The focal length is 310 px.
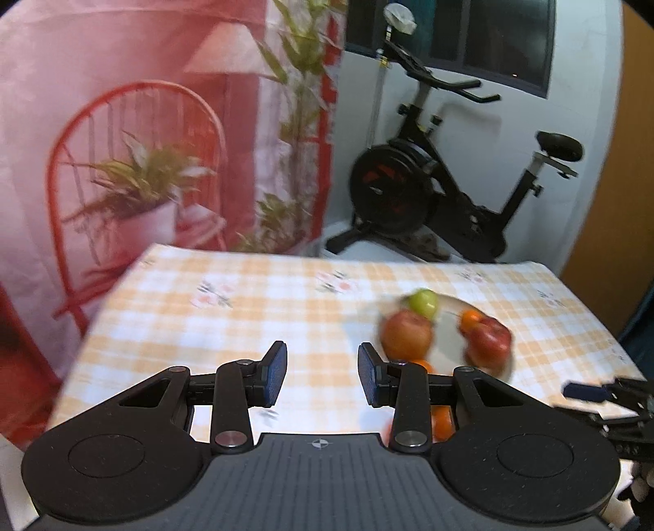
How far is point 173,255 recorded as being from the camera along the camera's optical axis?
0.509 metres

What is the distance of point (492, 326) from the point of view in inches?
13.08

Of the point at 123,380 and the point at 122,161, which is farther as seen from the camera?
the point at 122,161

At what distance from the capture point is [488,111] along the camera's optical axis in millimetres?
1156

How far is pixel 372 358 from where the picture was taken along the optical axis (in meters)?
0.122

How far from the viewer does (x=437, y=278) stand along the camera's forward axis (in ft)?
1.716

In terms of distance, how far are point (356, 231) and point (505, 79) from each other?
1175mm

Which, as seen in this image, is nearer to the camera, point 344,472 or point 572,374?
point 344,472

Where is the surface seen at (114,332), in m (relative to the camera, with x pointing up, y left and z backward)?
(-0.076, 0.280, -0.343)

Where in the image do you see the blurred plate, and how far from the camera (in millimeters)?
(450, 346), 379 millimeters

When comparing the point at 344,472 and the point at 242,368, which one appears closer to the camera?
the point at 344,472

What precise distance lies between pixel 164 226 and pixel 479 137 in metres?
1.424

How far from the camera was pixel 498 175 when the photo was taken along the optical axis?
4.117ft

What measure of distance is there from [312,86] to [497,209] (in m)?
1.084

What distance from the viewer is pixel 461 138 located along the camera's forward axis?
4.322 feet

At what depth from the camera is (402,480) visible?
0.047 m

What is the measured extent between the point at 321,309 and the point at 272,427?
19.5cm

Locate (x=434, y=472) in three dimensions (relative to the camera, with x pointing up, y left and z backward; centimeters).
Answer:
(-3.9, -2.3, -4.9)
